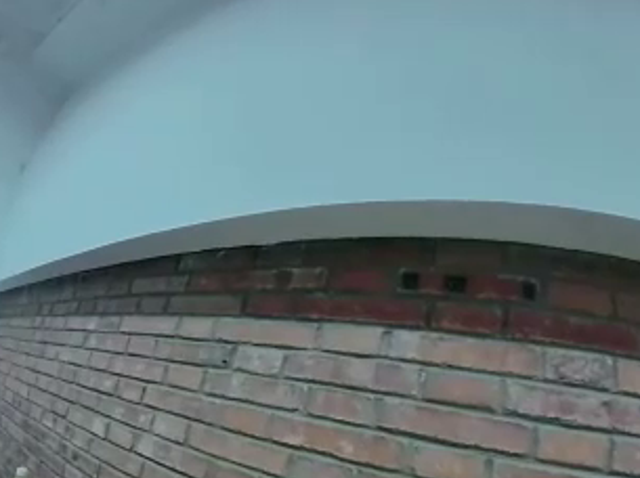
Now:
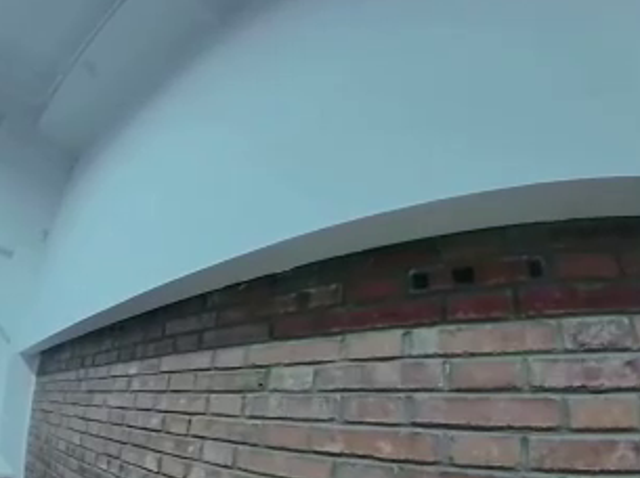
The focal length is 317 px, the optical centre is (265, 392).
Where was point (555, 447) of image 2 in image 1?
[518, 474]
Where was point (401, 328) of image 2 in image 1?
[382, 326]
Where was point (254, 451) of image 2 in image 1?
[209, 431]
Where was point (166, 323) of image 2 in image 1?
[133, 280]
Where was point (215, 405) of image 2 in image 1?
[173, 376]
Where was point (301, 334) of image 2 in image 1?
[275, 314]
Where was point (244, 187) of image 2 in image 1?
[241, 148]
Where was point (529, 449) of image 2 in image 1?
[493, 472]
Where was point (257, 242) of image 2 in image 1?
[245, 208]
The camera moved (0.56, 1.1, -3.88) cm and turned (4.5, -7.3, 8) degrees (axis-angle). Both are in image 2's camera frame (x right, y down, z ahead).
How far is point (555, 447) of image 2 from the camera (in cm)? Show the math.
In image 1: (518, 474)
Lens distortion: too large to triangulate
Depth by eye ≈ 35.0 cm
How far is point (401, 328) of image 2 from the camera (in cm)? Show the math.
In image 1: (382, 326)
Lens distortion: too large to triangulate
Depth by eye ≈ 51.7 cm
